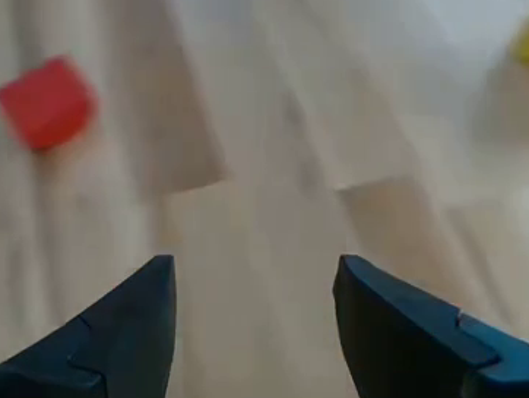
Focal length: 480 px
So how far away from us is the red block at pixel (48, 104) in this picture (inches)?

8.2 in

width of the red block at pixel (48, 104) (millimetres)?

35 mm

